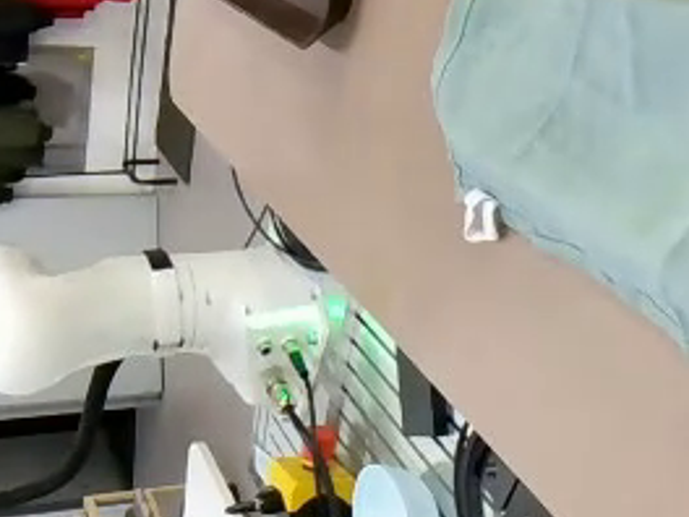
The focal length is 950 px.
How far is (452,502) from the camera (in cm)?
81.6

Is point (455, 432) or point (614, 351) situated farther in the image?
point (455, 432)

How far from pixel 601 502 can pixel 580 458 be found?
2.4 cm

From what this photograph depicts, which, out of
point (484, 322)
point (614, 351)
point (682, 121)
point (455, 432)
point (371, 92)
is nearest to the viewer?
point (682, 121)

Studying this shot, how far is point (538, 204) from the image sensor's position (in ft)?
1.40

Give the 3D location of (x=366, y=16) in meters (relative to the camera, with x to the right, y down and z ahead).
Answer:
(0.013, -0.163, 0.627)

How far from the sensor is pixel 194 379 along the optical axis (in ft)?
13.65

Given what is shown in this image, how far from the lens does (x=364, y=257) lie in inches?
25.22

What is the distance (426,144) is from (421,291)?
0.09m

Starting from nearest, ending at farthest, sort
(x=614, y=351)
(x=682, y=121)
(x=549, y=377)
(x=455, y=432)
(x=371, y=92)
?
(x=682, y=121) < (x=614, y=351) < (x=549, y=377) < (x=371, y=92) < (x=455, y=432)

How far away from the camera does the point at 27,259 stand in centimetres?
95.5

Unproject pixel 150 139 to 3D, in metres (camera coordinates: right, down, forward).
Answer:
(-0.952, -0.592, 4.570)

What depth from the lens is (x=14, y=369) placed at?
2.908ft

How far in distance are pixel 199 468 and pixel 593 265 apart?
1.05 meters

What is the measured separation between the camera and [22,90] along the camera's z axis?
409.8 cm

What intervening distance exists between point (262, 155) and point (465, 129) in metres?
0.37

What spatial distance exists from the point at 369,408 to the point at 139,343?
250mm

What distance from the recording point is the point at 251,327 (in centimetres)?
101.3

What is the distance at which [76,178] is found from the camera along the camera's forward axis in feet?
14.52

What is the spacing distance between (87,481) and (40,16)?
9.536 ft

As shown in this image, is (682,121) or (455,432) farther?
(455,432)

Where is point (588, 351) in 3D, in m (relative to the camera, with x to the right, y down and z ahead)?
(0.114, 0.042, 0.432)

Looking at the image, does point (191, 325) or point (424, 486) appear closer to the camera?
point (424, 486)
